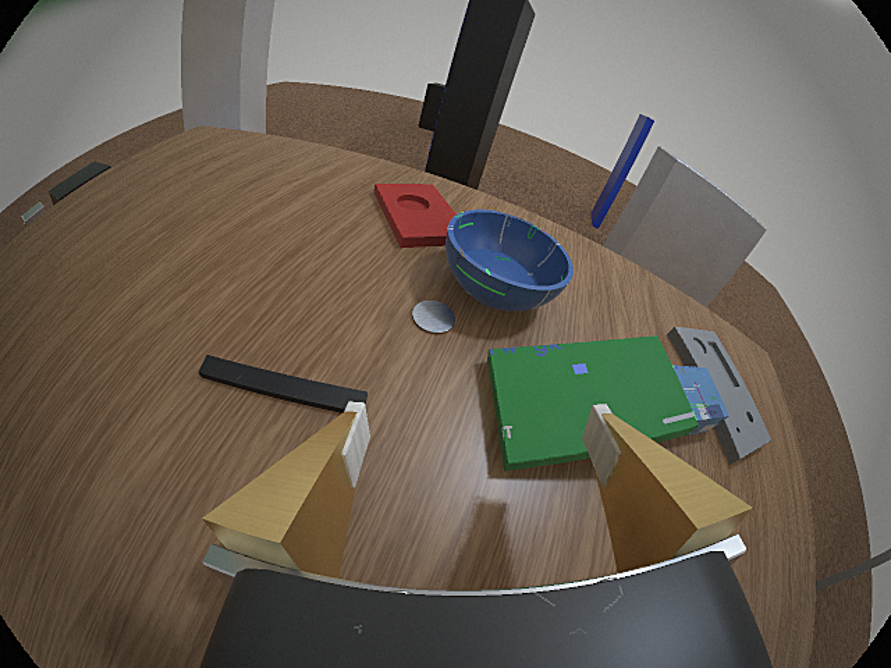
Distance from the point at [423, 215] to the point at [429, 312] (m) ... 0.10 m
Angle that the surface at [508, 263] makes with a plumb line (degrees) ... 89°
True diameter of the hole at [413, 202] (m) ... 0.03 m
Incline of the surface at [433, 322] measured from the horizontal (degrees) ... 0°
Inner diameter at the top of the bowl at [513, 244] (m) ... 0.08 m
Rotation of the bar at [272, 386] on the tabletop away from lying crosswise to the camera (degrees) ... 3°
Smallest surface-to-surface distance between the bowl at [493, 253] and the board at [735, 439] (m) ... 0.12 m
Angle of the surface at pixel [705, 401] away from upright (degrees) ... 90°
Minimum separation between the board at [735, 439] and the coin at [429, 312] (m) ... 0.19 m
